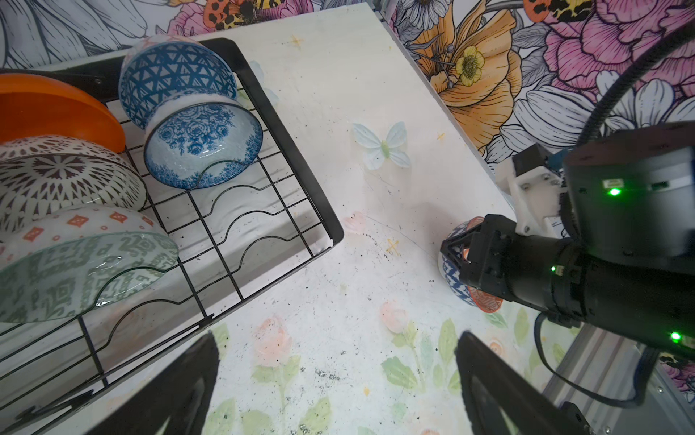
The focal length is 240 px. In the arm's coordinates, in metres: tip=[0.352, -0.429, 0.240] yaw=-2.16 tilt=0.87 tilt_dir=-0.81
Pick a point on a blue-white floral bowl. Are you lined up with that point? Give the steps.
Blue-white floral bowl: at (211, 133)
Spot straight below the gripper: (288, 326)
Offset right in the image ≈ -0.112 m
Offset up in the image ≈ 0.205 m
Image right, in the arm's axes = (cos(yaw), sin(yaw)) = (cos(-2.16), sin(-2.16)) = (-0.556, -0.831)
Image up, in the arm's axes = (-sin(yaw), cos(yaw)) = (0.831, -0.556)
Move = offset right * image right + offset up * image up = -0.112 * (-0.556, -0.831) + 0.205 * (0.831, -0.556) = (0.233, -0.021) m
Goal = tip + move = (0.352, -0.429) + (0.233, -0.021) = (0.585, -0.450) m
Distance to move = sqrt(0.233^2 + (-0.021)^2) = 0.234 m
Lined up (within 0.02 m)? 0.234 >= 0.02, so no
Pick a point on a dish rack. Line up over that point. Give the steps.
Dish rack: at (249, 228)
Spot straight below the gripper: (288, 326)
Offset right in the image ≈ -0.058 m
Offset up in the image ≈ 0.108 m
Image right, in the arm's axes = (cos(yaw), sin(yaw)) = (cos(-2.16), sin(-2.16)) = (-0.556, -0.831)
Image up, in the arm's axes = (-sin(yaw), cos(yaw)) = (0.831, -0.556)
Move = offset right * image right + offset up * image up = -0.058 * (-0.556, -0.831) + 0.108 * (0.831, -0.556) = (0.122, -0.012) m
Goal = tip + move = (0.352, -0.429) + (0.122, -0.012) = (0.474, -0.441) m
Distance to move = sqrt(0.122^2 + (-0.012)^2) = 0.123 m
Lined up before moving (within 0.02 m)? 0.123 >= 0.02, so no
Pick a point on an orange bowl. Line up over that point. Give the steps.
Orange bowl: at (49, 115)
Spot straight below the gripper: (288, 326)
Offset right in the image ≈ -0.227 m
Offset up in the image ≈ 0.165 m
Image right, in the arm's axes = (cos(yaw), sin(yaw)) = (cos(-2.16), sin(-2.16)) = (-0.556, -0.831)
Image up, in the arm's axes = (-sin(yaw), cos(yaw)) = (0.831, -0.556)
Move = offset right * image right + offset up * image up = -0.227 * (-0.556, -0.831) + 0.165 * (0.831, -0.556) = (0.263, 0.097) m
Goal = tip + move = (0.352, -0.429) + (0.263, 0.097) = (0.615, -0.332) m
Distance to move = sqrt(0.263^2 + 0.097^2) = 0.280 m
Lined up before moving (within 0.02 m)? 0.280 >= 0.02, so no
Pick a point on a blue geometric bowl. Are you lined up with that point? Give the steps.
Blue geometric bowl: at (172, 67)
Spot straight below the gripper: (288, 326)
Offset right in the image ≈ -0.137 m
Offset up in the image ≈ 0.223 m
Image right, in the arm's axes = (cos(yaw), sin(yaw)) = (cos(-2.16), sin(-2.16)) = (-0.556, -0.831)
Image up, in the arm's axes = (-sin(yaw), cos(yaw)) = (0.831, -0.556)
Move = offset right * image right + offset up * image up = -0.137 * (-0.556, -0.831) + 0.223 * (0.831, -0.556) = (0.261, -0.010) m
Goal = tip + move = (0.352, -0.429) + (0.261, -0.010) = (0.613, -0.439) m
Distance to move = sqrt(0.261^2 + (-0.010)^2) = 0.261 m
Lined up (within 0.02 m)? 0.261 >= 0.02, so no
